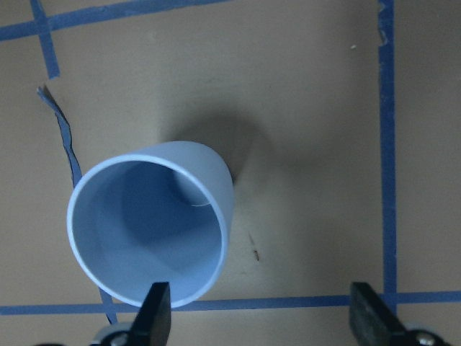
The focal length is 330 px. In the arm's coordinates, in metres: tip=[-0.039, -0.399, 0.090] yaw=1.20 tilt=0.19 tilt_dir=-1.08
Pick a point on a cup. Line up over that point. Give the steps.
Cup: at (149, 212)
Spot straight below the gripper: (264, 217)
Gap right in the image: about -0.077 m
Gap up in the image: about 0.014 m
Image right, in the arm's axes = (cos(yaw), sin(yaw)) = (cos(1.20), sin(1.20)) = (0.362, 0.932)
Image up, in the arm's axes = (-sin(yaw), cos(yaw)) = (-0.932, 0.362)
Move = gap right * image right + gap up * image up = -0.077 * (0.362, 0.932) + 0.014 * (-0.932, 0.362) = (-0.041, -0.067) m
Goal = tip + move = (-0.039, -0.399) + (-0.041, -0.067) = (-0.080, -0.466) m
Distance to move = sqrt((-0.041)^2 + (-0.067)^2) = 0.079 m
Lined up before the move (within 0.02 m)? 0.079 >= 0.02, so no
